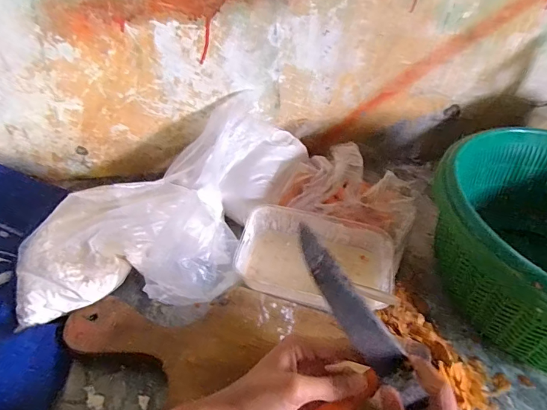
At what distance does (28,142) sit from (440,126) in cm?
63.6

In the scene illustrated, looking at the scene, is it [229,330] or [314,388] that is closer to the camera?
[314,388]

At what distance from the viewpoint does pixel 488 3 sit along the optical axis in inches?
22.79

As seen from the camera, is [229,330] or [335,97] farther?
[335,97]

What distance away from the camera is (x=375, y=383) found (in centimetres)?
31.3

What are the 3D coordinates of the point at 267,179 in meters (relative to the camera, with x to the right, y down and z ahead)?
(-0.008, -0.033, 0.543)

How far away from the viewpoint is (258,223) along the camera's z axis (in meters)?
0.508

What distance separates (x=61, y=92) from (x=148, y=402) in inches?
15.16

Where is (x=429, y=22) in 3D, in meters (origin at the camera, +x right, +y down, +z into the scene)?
(0.219, -0.257, 0.575)

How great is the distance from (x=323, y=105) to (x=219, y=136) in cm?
17.8

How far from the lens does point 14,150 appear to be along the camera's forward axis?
55.5 cm

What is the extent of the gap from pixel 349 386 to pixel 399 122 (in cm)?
46.9

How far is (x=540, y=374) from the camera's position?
1.415 feet

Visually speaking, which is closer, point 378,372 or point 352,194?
point 378,372

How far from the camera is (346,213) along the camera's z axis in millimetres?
508

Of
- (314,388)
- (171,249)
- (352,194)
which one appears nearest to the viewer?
(314,388)

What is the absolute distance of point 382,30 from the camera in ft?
1.851

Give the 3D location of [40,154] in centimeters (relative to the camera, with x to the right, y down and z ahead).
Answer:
(-32.3, -6.9, 56.5)

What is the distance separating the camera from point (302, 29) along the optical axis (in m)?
0.536

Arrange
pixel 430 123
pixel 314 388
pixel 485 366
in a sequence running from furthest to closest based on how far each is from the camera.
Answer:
pixel 430 123 → pixel 485 366 → pixel 314 388

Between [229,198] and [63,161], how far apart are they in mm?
249

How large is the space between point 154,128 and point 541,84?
2.130ft

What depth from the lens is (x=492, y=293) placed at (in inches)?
15.47
